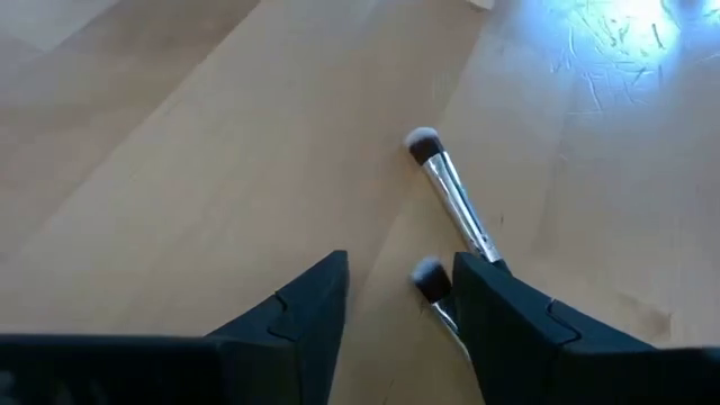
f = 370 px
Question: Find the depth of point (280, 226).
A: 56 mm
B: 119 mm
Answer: B

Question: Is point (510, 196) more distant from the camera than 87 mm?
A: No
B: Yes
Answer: B

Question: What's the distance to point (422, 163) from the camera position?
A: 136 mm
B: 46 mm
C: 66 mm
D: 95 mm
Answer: A

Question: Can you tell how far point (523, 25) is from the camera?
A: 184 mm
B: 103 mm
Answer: A

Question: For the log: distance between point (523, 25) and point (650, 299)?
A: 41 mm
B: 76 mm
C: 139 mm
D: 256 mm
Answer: C

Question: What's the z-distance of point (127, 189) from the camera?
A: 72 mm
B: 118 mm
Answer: B

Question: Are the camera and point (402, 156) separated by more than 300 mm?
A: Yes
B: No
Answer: B

